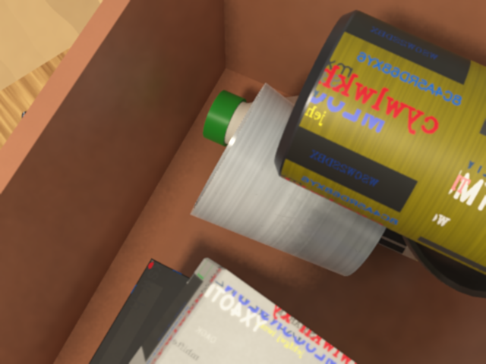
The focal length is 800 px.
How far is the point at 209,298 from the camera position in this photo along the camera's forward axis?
207mm

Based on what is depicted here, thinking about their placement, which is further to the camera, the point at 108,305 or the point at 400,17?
the point at 108,305

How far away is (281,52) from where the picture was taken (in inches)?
18.17

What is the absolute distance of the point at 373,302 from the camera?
0.444 m

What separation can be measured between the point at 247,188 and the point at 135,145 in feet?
0.260

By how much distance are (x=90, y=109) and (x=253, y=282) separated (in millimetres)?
161

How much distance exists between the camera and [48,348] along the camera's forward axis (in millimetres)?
411

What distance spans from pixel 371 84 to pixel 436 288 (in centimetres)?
19.8

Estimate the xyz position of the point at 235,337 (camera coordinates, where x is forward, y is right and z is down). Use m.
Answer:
(0.208, -0.002, 0.041)

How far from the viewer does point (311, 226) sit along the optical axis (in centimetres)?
36.2

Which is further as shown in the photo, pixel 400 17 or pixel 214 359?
pixel 400 17

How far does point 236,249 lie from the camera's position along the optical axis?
456mm

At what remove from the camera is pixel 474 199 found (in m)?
0.284

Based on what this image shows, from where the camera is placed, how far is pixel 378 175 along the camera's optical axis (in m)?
0.291

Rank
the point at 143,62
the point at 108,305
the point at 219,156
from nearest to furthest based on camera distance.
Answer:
the point at 143,62 < the point at 108,305 < the point at 219,156

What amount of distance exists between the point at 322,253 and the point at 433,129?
0.107 m

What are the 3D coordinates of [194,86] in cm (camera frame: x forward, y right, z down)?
(45.9, -2.8, -5.5)

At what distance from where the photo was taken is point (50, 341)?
41.0 cm

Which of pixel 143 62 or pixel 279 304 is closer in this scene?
pixel 143 62

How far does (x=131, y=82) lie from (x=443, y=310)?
0.215 m

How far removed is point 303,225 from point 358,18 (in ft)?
0.338

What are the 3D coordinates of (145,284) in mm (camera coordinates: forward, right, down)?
(387, -47, 50)

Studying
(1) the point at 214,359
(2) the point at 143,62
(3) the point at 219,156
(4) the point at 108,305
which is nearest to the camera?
(1) the point at 214,359
